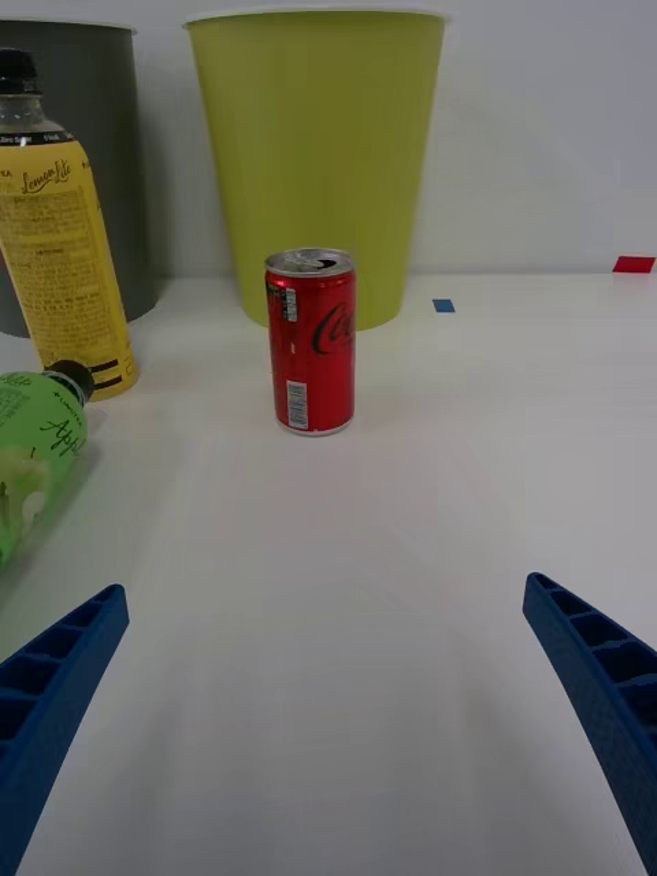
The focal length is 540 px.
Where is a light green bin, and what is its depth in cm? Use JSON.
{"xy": [336, 129], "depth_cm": 38.0}
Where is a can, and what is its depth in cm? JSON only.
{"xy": [308, 305], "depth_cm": 29.1}
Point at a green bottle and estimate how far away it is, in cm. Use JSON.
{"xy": [44, 427], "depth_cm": 26.6}
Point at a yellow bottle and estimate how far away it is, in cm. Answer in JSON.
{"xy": [54, 241], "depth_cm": 32.0}
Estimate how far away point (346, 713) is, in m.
0.195
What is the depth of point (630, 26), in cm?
48.4
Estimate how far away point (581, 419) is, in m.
0.358
